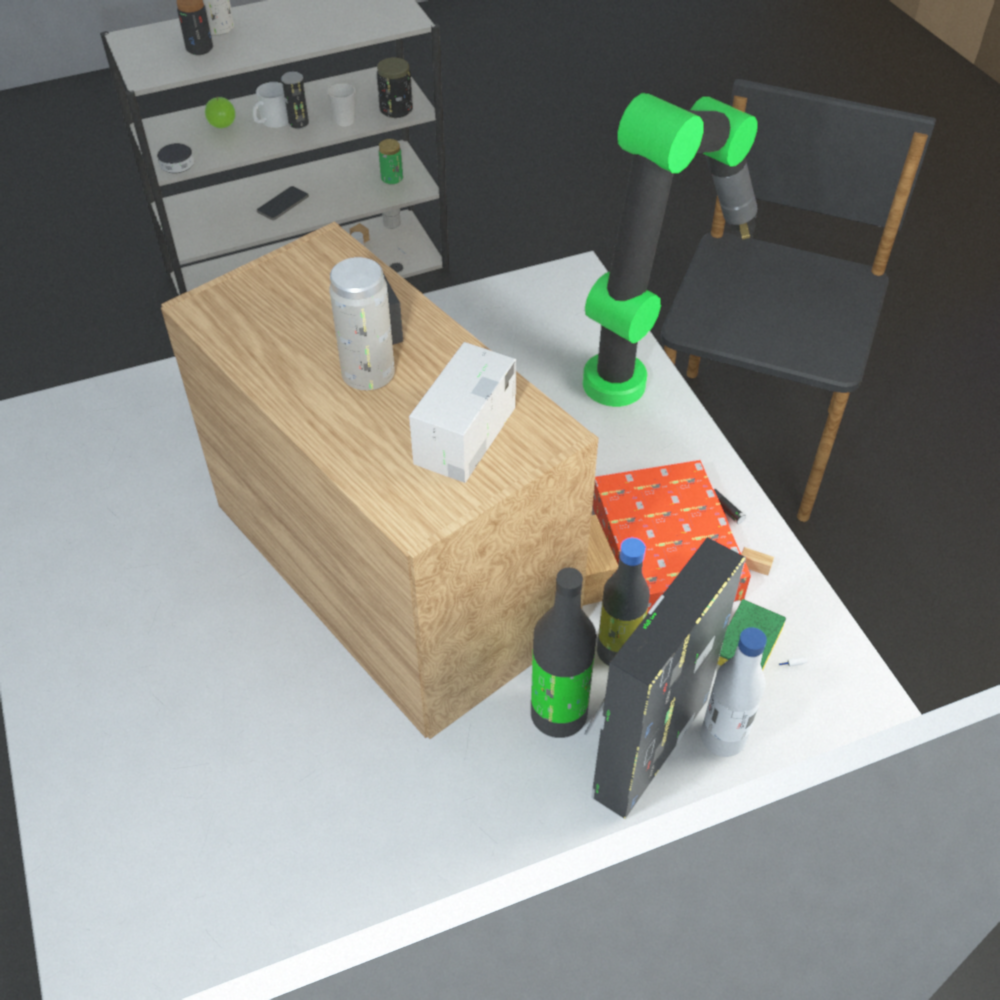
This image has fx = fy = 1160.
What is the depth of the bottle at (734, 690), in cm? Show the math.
Physical span ≈ 5.8 cm
Edges: (713, 683), (760, 699)
Span in pixels = √((760 − 713)² + (699 − 683)²) = 50 px
Distance = focal length × physical span ÷ span in pixels = 1160 × 5.8 ÷ 50 = 134.6 cm
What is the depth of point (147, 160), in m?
2.77
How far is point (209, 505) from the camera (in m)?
1.76
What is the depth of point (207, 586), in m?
1.67
